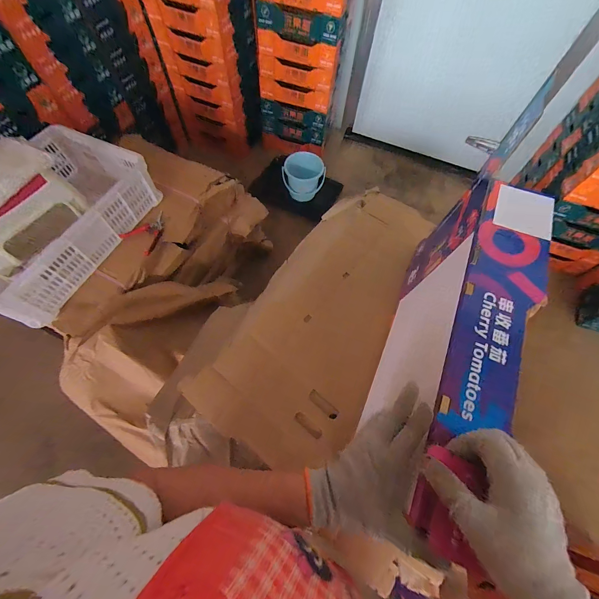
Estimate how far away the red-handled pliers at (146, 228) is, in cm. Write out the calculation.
Edge pixels: (122, 242), (163, 219)
Actual span across the line of sight ≈ 16.5 cm
Apparent span = √((163 − 122)² + (242 − 219)²) = 47 px
Focal length ≈ 280 px
Distance from the camera = focal length × actual span / apparent span = 280 × 16.5 / 47 = 98.3 cm
